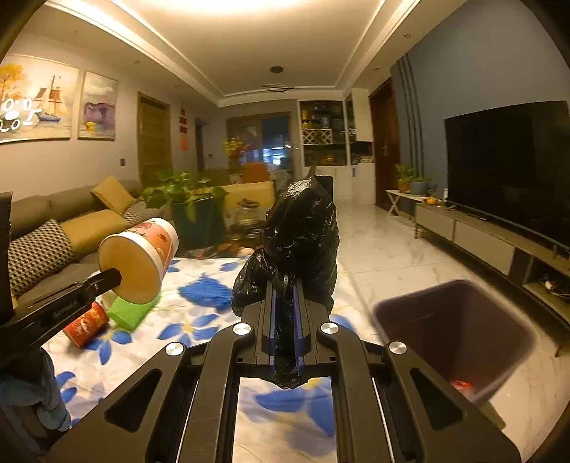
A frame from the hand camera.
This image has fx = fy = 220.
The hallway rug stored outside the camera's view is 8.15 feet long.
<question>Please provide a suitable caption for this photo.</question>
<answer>A robotic gripper holds a black plastic bag above a floral tablecloth in a living room.</answer>
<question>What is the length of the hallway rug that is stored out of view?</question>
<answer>The hallway rug is 8.15 feet long.</answer>
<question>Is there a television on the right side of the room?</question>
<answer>Yes, there is.</answer>
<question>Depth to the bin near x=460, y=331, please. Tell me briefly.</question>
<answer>Somewhere near 0.3 meters.</answer>
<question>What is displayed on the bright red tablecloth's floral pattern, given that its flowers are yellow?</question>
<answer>The tablecloth is white with blue flowers.</answer>
